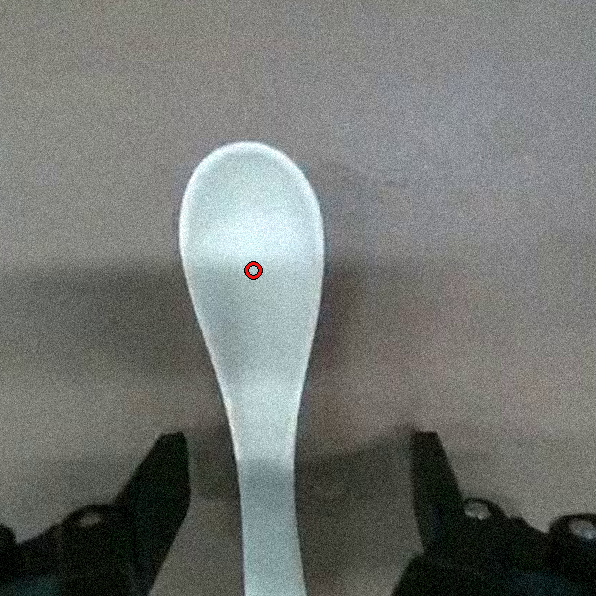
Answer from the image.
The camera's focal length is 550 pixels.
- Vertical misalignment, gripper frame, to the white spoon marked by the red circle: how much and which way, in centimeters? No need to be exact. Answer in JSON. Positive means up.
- {"up_cm": 5}
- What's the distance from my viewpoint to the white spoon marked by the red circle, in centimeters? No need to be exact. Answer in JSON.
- {"value_cm": 14}
